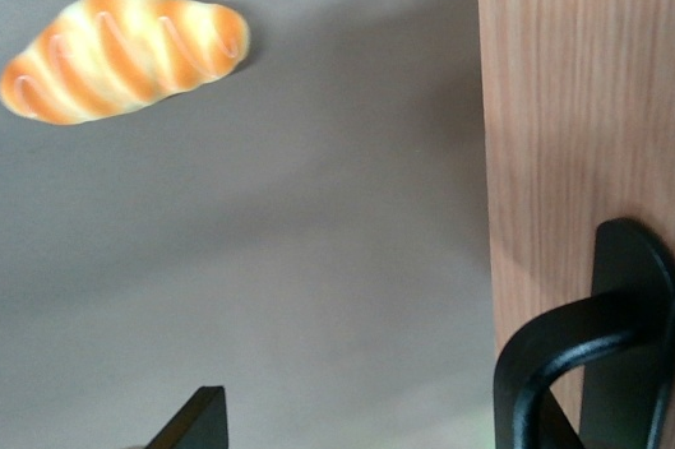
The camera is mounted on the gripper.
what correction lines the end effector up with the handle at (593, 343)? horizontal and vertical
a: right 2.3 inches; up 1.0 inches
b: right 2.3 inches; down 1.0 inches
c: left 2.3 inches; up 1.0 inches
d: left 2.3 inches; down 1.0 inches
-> a
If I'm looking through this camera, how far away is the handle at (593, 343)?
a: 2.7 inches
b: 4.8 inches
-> b
